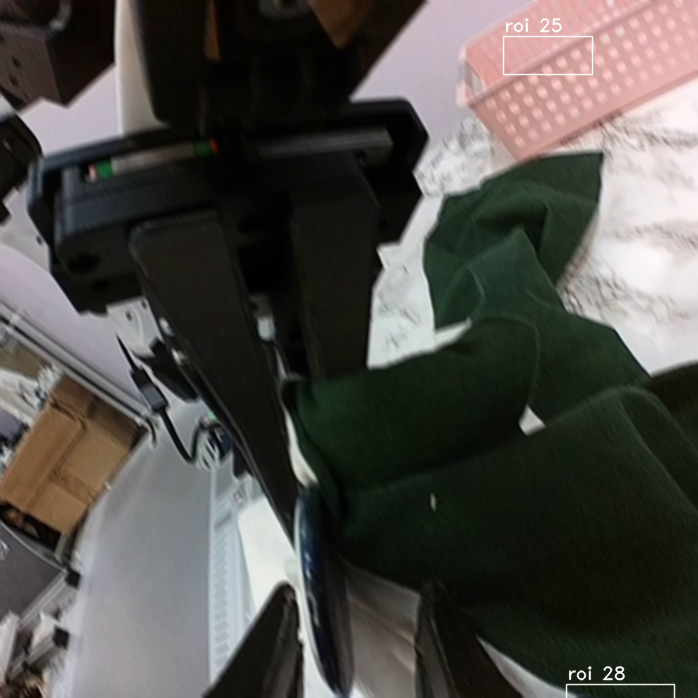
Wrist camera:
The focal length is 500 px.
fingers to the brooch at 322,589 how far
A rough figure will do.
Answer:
about 0.02 m
